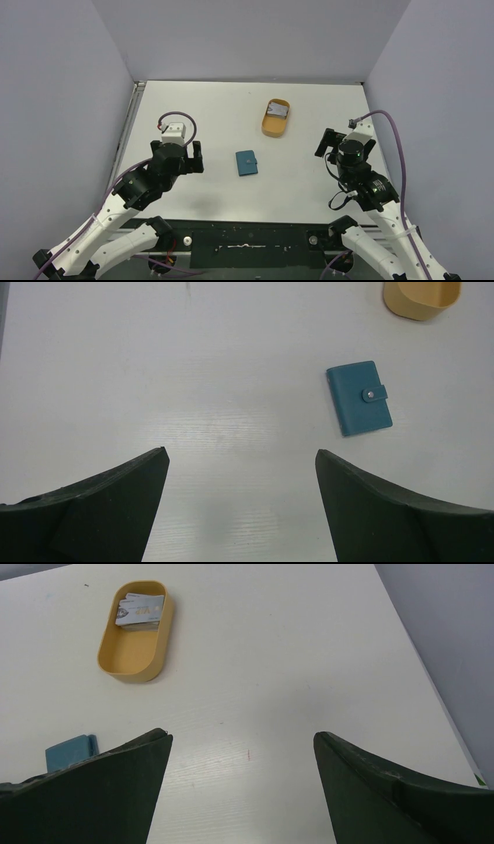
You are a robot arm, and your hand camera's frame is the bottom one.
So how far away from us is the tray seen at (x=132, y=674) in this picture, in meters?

The tray seen at (x=132, y=674) sits about 0.404 m away.

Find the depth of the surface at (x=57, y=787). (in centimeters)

Depth: 6.1 cm.

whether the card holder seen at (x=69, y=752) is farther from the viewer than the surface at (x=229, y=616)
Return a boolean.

false

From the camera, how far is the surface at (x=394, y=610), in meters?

I'd estimate 0.439 m.

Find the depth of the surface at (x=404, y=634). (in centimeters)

Somewhere near 42.3 cm.

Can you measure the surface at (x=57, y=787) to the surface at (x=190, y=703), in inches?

approx 14.2 in

